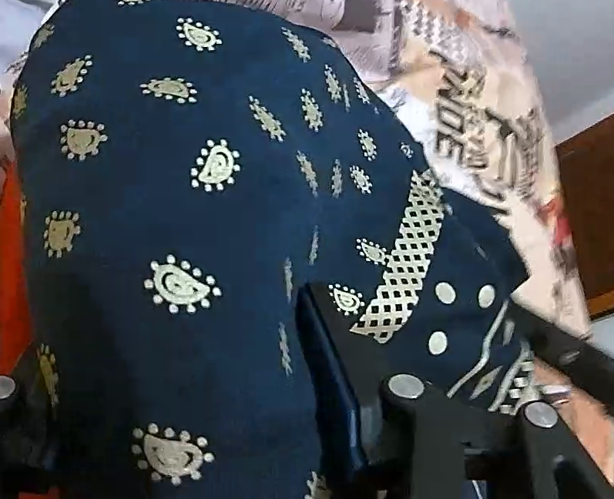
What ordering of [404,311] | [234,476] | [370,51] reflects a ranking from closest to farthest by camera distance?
[234,476]
[404,311]
[370,51]

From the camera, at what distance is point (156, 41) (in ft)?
0.333

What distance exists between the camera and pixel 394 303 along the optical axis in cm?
15.2

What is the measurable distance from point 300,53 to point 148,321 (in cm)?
10.4

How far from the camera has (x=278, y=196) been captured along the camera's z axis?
0.330 ft

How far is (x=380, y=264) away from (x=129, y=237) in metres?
0.092

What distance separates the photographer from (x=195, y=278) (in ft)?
0.267

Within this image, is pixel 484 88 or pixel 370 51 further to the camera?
pixel 484 88

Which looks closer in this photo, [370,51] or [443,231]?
[443,231]

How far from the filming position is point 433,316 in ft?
0.533

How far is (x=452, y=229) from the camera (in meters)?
0.181

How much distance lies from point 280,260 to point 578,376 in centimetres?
15.8

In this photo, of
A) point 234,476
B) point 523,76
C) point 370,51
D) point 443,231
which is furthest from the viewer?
point 523,76

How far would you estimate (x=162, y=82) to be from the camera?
0.096 metres

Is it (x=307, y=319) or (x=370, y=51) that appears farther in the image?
(x=370, y=51)

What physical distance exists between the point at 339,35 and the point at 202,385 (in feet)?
1.114

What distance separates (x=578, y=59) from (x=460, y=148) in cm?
174.3

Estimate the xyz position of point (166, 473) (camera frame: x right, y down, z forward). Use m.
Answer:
(-0.020, 0.037, 0.068)

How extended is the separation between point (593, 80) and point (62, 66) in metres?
2.321

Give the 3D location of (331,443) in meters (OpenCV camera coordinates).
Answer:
(0.006, 0.037, 0.086)

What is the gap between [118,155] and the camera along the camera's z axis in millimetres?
85

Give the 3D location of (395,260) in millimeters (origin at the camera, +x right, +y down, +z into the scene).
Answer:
(30, 4, 160)

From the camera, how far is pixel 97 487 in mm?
67
